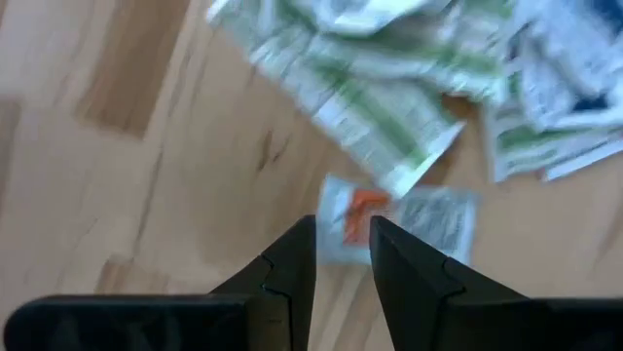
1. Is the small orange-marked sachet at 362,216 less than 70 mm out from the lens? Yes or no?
No.
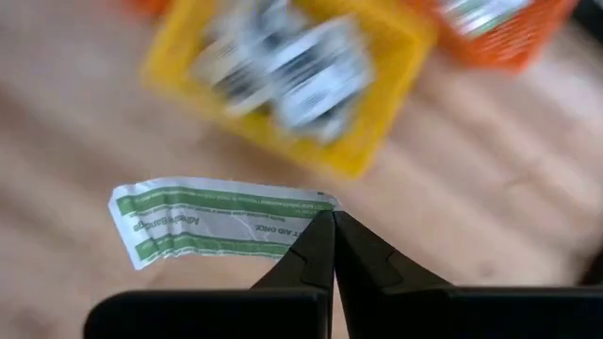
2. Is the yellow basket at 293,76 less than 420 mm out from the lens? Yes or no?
Yes.
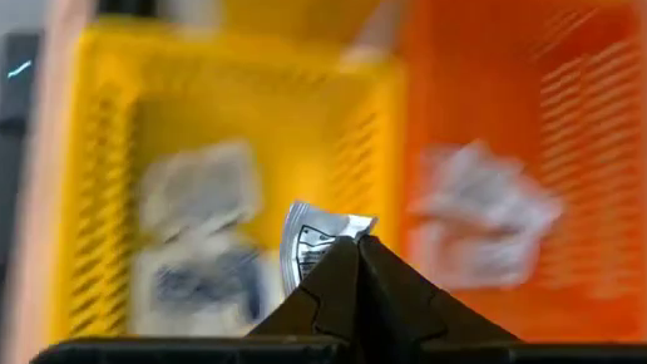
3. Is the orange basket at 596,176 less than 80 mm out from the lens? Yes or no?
No.
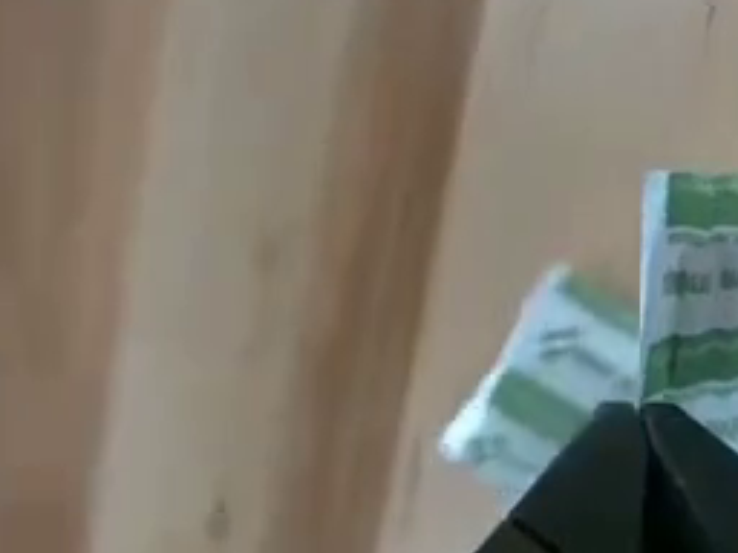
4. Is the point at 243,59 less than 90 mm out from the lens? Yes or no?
No.
